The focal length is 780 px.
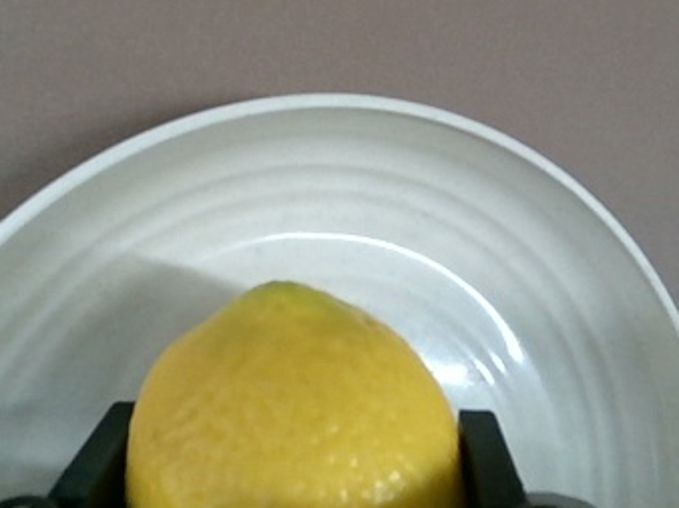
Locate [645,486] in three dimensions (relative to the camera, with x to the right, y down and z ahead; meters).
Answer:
(0.078, 0.059, 0.203)

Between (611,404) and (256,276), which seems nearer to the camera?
(256,276)

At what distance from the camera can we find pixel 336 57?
0.19m

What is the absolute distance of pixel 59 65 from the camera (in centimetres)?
16.6

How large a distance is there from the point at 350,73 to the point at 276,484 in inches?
4.11

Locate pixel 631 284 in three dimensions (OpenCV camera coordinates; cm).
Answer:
(7.3, 0.7, 19.4)

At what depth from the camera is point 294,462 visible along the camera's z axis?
0.12m

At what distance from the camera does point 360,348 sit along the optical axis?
13.9cm

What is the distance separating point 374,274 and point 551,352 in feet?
0.17

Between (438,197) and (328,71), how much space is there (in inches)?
1.62

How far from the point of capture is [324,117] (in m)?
0.17

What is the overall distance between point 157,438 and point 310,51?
3.86 inches

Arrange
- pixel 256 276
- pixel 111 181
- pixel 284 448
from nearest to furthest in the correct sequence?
pixel 284 448 → pixel 111 181 → pixel 256 276

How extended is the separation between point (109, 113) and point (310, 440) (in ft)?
0.29

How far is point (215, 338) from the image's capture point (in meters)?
0.14

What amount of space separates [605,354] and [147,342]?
4.42 inches

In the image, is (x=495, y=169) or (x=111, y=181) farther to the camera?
(x=495, y=169)

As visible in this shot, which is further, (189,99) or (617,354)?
(617,354)

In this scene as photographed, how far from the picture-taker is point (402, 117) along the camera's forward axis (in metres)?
0.17

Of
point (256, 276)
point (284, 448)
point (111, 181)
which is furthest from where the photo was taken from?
point (256, 276)

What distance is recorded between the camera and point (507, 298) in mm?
193

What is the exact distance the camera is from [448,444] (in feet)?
0.46

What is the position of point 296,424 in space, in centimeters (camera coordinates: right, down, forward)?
(-0.7, 2.7, 12.7)
